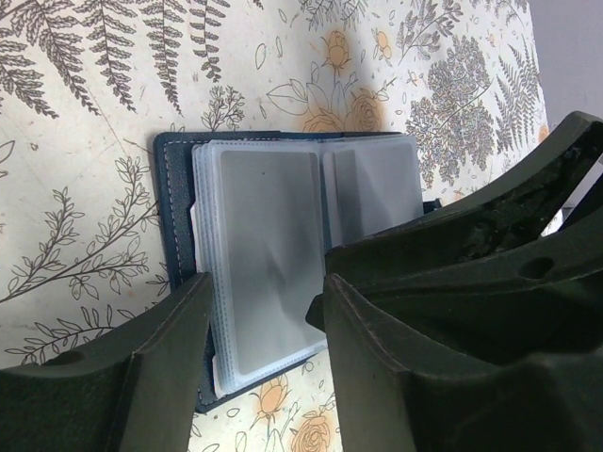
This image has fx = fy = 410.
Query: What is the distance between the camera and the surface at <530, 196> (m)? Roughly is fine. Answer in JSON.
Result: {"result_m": 0.16}
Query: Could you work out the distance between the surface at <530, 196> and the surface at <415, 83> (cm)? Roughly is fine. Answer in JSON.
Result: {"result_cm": 14}
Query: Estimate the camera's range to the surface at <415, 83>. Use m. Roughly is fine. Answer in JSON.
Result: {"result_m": 0.27}
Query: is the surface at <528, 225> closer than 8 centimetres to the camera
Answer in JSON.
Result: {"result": false}
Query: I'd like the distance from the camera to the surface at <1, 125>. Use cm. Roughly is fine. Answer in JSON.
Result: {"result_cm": 11}
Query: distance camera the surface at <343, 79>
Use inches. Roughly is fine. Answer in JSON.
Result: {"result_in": 9}
